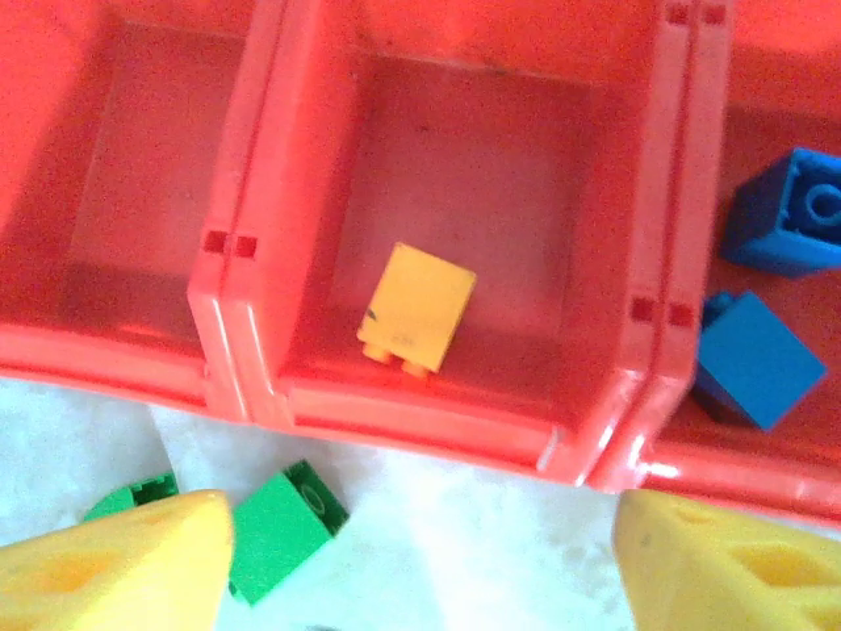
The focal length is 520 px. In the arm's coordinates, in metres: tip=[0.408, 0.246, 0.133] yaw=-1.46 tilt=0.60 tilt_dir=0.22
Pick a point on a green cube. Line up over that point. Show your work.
Green cube: at (293, 515)
Spot straight below the gripper: (440, 458)
Gap right in the image ≈ -0.053 m
Gap up in the image ≈ -0.021 m
Image right, in the arm's axes = (cos(yaw), sin(yaw)) = (cos(-1.46), sin(-1.46)) = (0.111, -0.994)
Image up, in the arm's axes = (-sin(yaw), cos(yaw)) = (0.994, 0.111)
Move = gap right · image right + gap up · image up = -0.053 · (0.111, -0.994) + (-0.021) · (0.994, 0.111) = (-0.027, 0.050) m
Target = tip + move = (0.408, 0.246) + (-0.027, 0.050) = (0.381, 0.296) m
Distance to move = √((-0.027)² + 0.050²) = 0.057 m
Lined up before the move (within 0.02 m)? 0.057 ≥ 0.02, so no
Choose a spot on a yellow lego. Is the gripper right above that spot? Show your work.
Yellow lego: at (422, 295)
Spot straight below the gripper: (440, 458)
Gap right in the image ≈ -0.006 m
Gap up in the image ≈ 0.058 m
Image right, in the arm's axes = (cos(yaw), sin(yaw)) = (cos(-1.46), sin(-1.46)) = (0.111, -0.994)
Image up, in the arm's axes = (-sin(yaw), cos(yaw)) = (0.994, 0.111)
Move = gap right · image right + gap up · image up = -0.006 · (0.111, -0.994) + 0.058 · (0.994, 0.111) = (0.057, 0.012) m
Target = tip + move = (0.408, 0.246) + (0.057, 0.012) = (0.465, 0.258) m
Distance to move = √(0.057² + 0.012²) = 0.058 m
Lined up (within 0.02 m)? 0.058 ≥ 0.02, so no
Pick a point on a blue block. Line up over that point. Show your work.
Blue block: at (783, 222)
Spot straight below the gripper: (440, 458)
Gap right in the image ≈ 0.126 m
Gap up in the image ≈ 0.084 m
Image right, in the arm's axes = (cos(yaw), sin(yaw)) = (cos(-1.46), sin(-1.46)) = (0.111, -0.994)
Image up, in the arm's axes = (-sin(yaw), cos(yaw)) = (0.994, 0.111)
Move = gap right · image right + gap up · image up = 0.126 · (0.111, -0.994) + 0.084 · (0.994, 0.111) = (0.097, -0.116) m
Target = tip + move = (0.408, 0.246) + (0.097, -0.116) = (0.505, 0.130) m
Distance to move = √(0.097² + (-0.116)²) = 0.151 m
Lined up before the move (within 0.02 m)? 0.151 ≥ 0.02, so no
